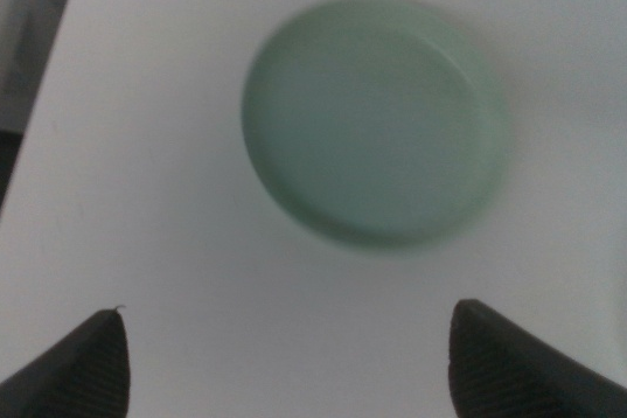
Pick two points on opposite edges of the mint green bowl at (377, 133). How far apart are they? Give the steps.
True span: about 19.7 cm
Edge pixels: (243, 123), (508, 123)
Span in pixels = 508 - 243 = 265 px
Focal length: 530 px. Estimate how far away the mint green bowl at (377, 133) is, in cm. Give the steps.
Depth = focal length * true span / span in pixels = 530 * 19.7 / 265 = 39.4 cm
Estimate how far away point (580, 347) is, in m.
0.351
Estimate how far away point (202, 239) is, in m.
0.354
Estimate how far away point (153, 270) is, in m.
0.346
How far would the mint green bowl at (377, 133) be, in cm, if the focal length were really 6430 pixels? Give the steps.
Depth = focal length * true span / span in pixels = 6430 * 19.7 / 265 = 478.0 cm
